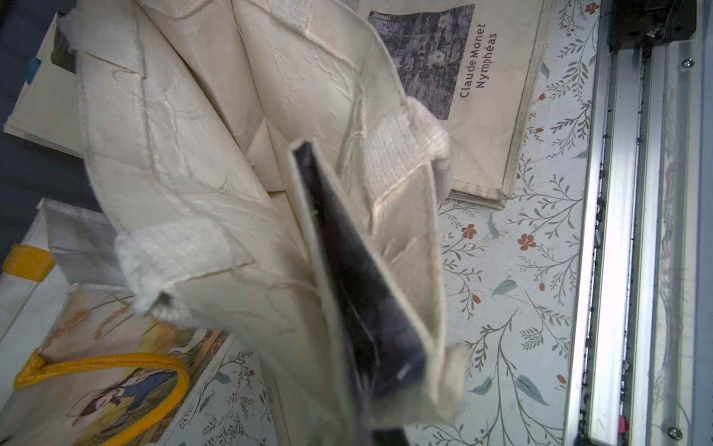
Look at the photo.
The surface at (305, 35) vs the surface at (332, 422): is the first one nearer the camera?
No.
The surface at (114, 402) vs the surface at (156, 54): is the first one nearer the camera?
No.
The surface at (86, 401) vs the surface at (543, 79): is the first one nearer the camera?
Yes.
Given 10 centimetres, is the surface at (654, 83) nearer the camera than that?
No.
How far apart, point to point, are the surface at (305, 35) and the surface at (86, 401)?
40.5 centimetres.
